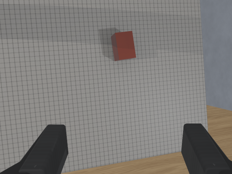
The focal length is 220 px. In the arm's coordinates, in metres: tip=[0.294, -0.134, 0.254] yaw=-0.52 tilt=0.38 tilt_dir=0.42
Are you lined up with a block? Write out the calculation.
Block: at (123, 46)
Where the gripper would land: (86, 91)
Offset right in the image: about 0.064 m
Offset up in the image: about 0.086 m
Image right, in the arm's axes = (cos(yaw), sin(yaw)) = (cos(-0.52), sin(-0.52)) = (0.868, -0.497)
Image up, in the arm's axes = (-sin(yaw), cos(yaw)) = (0.497, 0.868)
Move = offset right * image right + offset up * image up = 0.064 * (0.868, -0.497) + 0.086 * (0.497, 0.868) = (0.098, 0.043) m
Goal = tip + move = (0.294, -0.134) + (0.098, 0.043) = (0.392, -0.091) m
Distance to move = sqrt(0.098^2 + 0.043^2) = 0.107 m
Lined up (within 0.02 m)? 0.107 >= 0.02, so no
